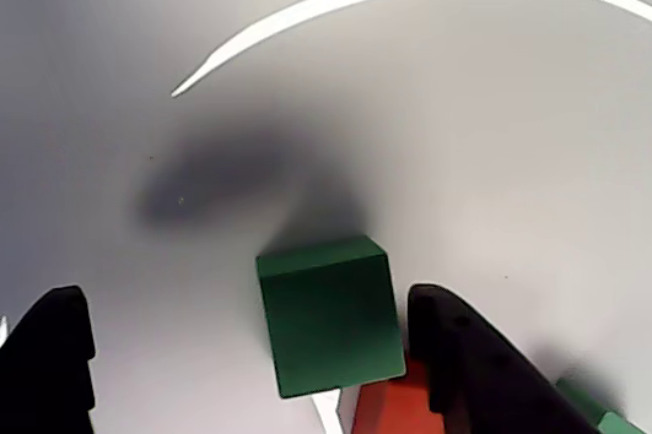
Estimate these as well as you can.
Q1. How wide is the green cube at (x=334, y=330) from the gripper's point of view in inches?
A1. 0.8 inches

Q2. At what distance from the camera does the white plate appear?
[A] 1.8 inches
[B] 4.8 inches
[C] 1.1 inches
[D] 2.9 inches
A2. [B] 4.8 inches

